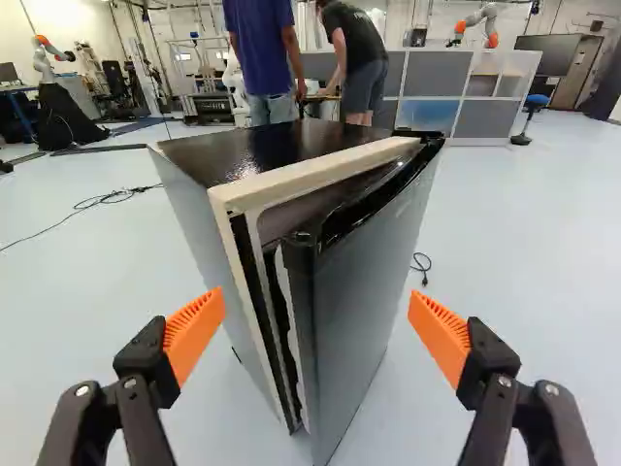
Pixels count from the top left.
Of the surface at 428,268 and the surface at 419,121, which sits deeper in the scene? the surface at 419,121
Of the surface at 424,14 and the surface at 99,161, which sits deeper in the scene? the surface at 424,14
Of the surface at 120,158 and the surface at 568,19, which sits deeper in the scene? the surface at 568,19
